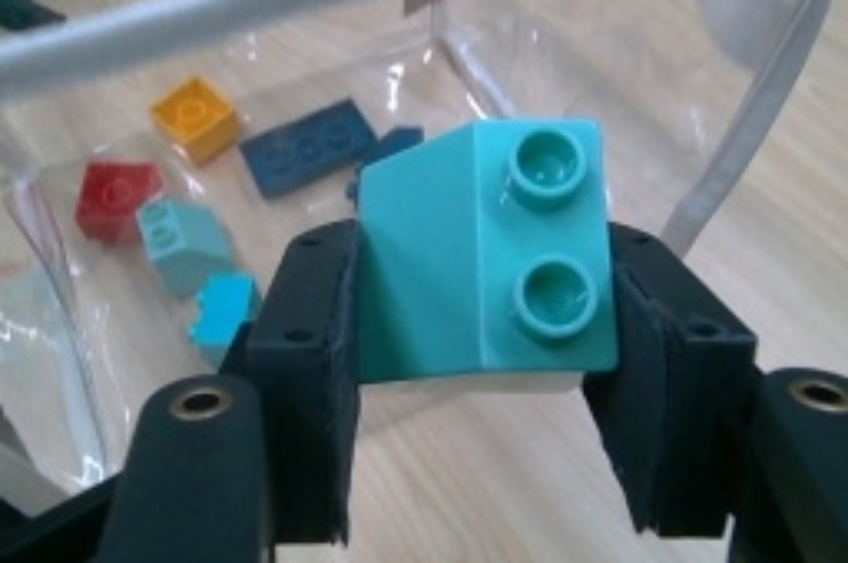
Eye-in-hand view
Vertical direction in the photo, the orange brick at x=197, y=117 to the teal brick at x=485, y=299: down.
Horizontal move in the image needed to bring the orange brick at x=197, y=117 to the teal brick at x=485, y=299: right.
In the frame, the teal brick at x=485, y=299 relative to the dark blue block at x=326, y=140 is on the right.
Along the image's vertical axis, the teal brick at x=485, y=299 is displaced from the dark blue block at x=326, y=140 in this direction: down.
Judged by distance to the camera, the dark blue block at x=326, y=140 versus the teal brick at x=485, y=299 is farther.
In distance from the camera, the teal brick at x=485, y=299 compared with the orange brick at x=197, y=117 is closer.
